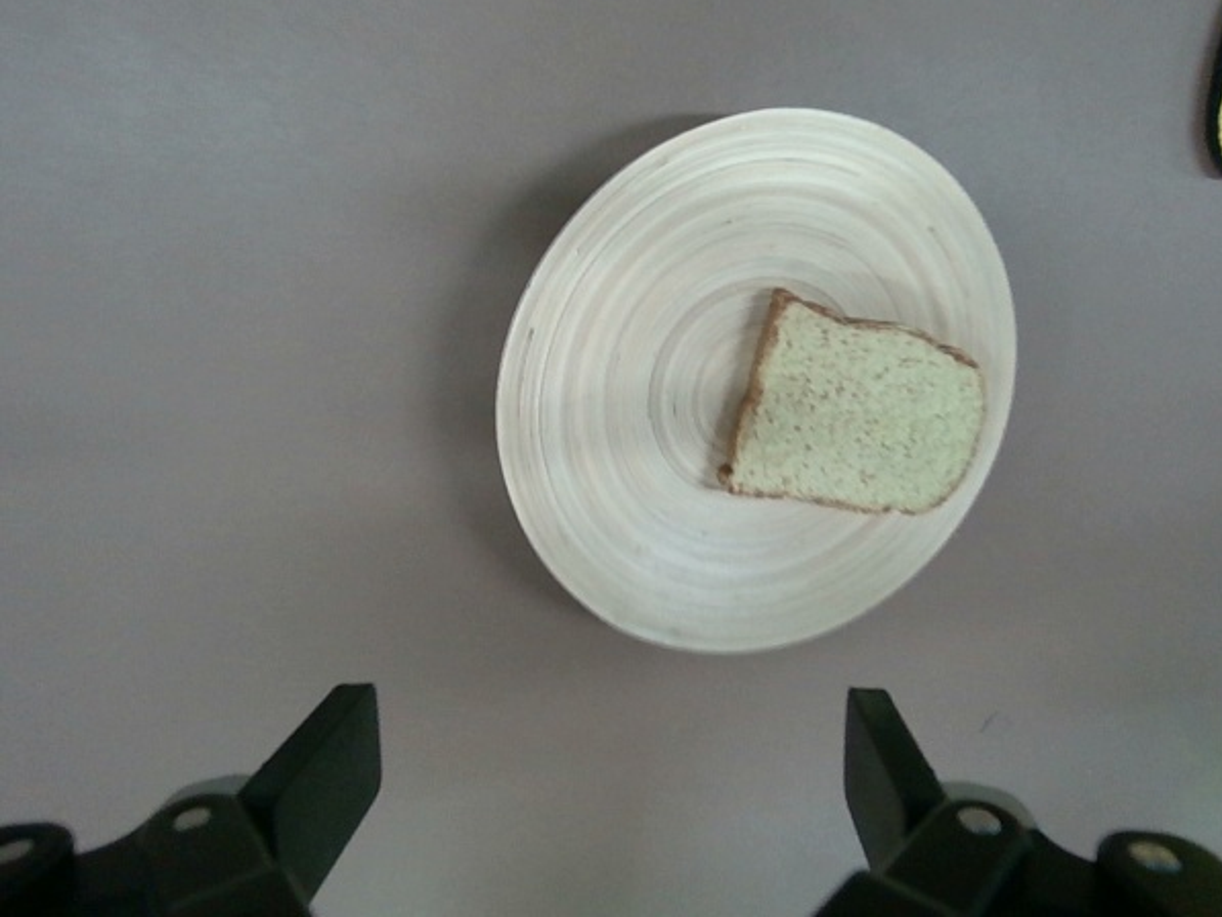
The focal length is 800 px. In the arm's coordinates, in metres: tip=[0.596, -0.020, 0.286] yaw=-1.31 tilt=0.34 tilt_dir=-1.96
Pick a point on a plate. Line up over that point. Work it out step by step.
Plate: at (629, 344)
Spot straight below the gripper: (506, 426)
Error right in the picture ≈ 0.070 m
Error up in the picture ≈ 0.032 m
Picture right, in the arm's axes = (cos(yaw), sin(yaw)) = (cos(-1.31), sin(-1.31)) = (0.258, -0.966)
Picture up, in the arm's axes = (-sin(yaw), cos(yaw)) = (0.966, 0.258)
Move = error right × picture right + error up × picture up = 0.070 × (0.258, -0.966) + 0.032 × (0.966, 0.258) = (0.049, -0.059) m
New position = tip + move = (0.596, -0.020) + (0.049, -0.059) = (0.645, -0.079) m
Length of the move = √(0.049² + (-0.059)²) = 0.077 m
Already lined up (within 0.02 m)? 0.077 ≥ 0.02, so no
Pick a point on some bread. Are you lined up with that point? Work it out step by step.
Bread: at (862, 410)
Spot straight below the gripper: (506, 426)
Error right in the picture ≈ 0.203 m
Error up in the picture ≈ -0.012 m, ignoring height (the point only appears above the landing spot because of the viewpoint)
Picture right, in the arm's axes = (cos(yaw), sin(yaw)) = (cos(-1.31), sin(-1.31)) = (0.258, -0.966)
Picture up, in the arm's axes = (-sin(yaw), cos(yaw)) = (0.966, 0.258)
Move = error right × picture right + error up × picture up = 0.203 × (0.258, -0.966) + (-0.012) × (0.966, 0.258) = (0.041, -0.199) m
New position = tip + move = (0.596, -0.020) + (0.041, -0.199) = (0.637, -0.219) m
Length of the move = √(0.041² + (-0.199)²) = 0.203 m
Lined up (within 0.02 m)? 0.203 ≥ 0.02, so no
